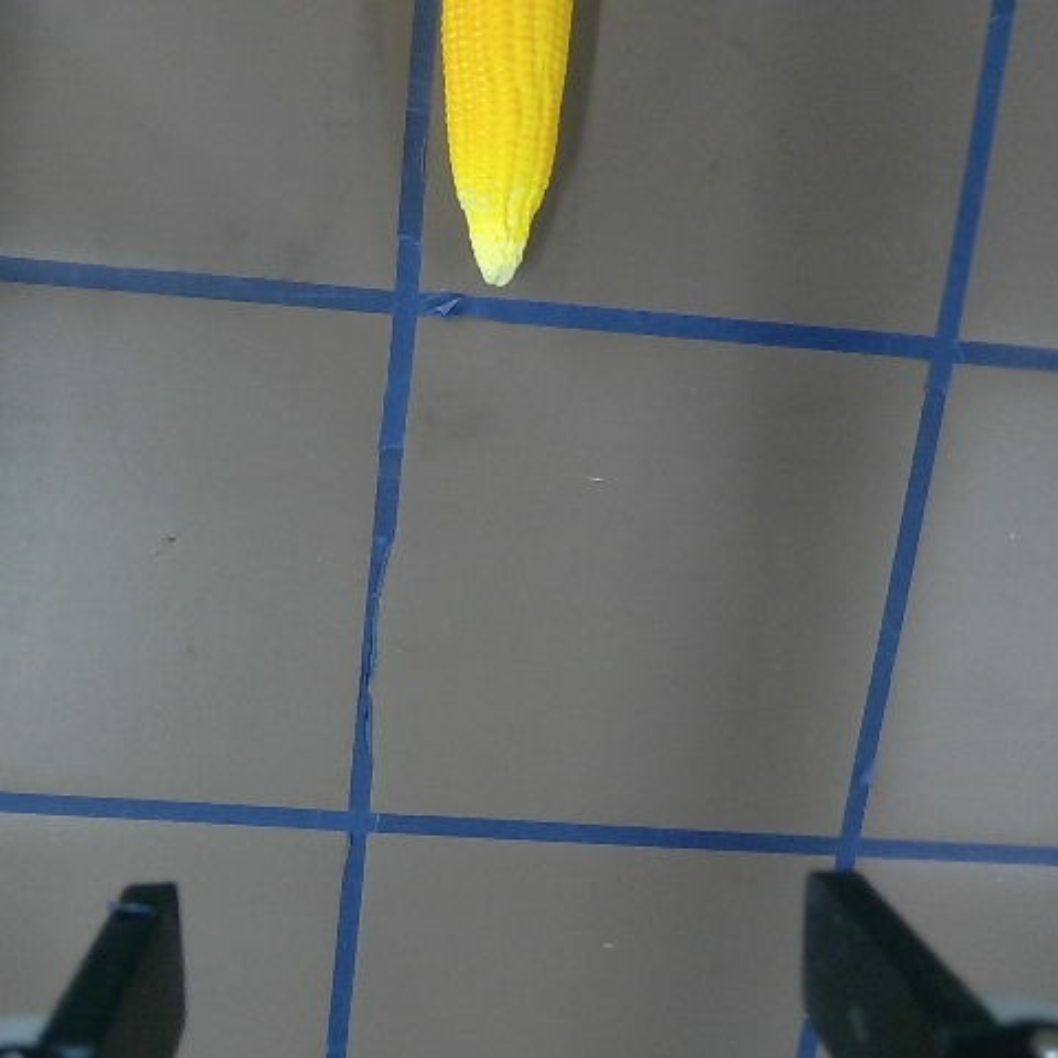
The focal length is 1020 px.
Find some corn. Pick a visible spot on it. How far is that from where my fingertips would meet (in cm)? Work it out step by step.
Where the fingertips would meet: pixel (486, 901), depth ≈ 16.0 cm
Corn: pixel (505, 45), depth ≈ 37.0 cm
Forward = object depth − fingertip depth = 37.0 − 16.0 = 21.0 cm
Right of the fingertips ≈ 2.3 cm
Down from the fingertips ≈ -23.4 cm
Straight-line distance = √(forward² + right² + down²) = √(21.0² + 2.3² + (-23.4)²) = 31.5 cm
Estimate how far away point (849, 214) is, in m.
0.430
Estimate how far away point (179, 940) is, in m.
0.147
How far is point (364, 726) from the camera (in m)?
0.468
